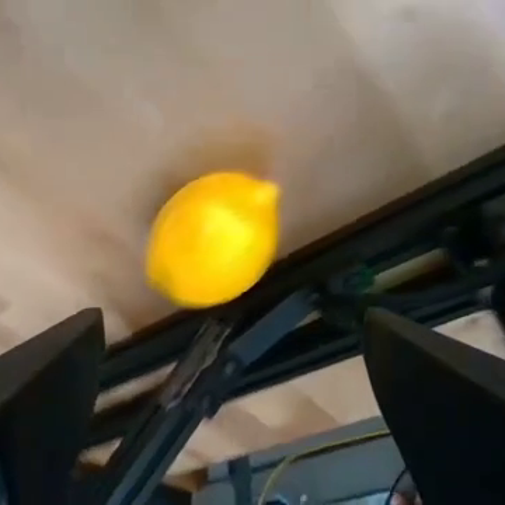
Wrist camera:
Query: Give me the fingertip distance to the lemon seen at (x=213, y=239). Report lengths in cm. Return JSON.
Result: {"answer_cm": 6.6}
